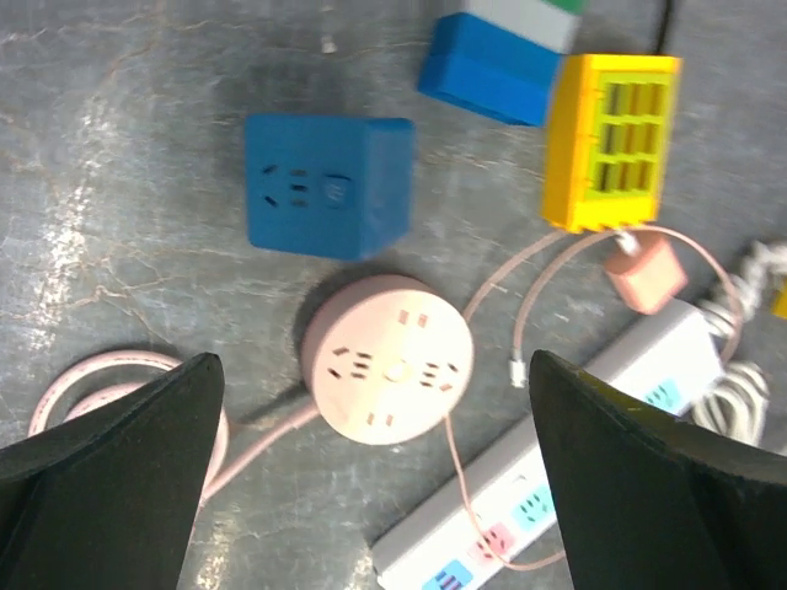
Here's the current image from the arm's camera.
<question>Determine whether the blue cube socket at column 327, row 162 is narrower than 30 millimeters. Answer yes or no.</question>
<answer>No</answer>
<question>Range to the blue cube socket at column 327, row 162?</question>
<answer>Estimated at 217 millimeters.</answer>
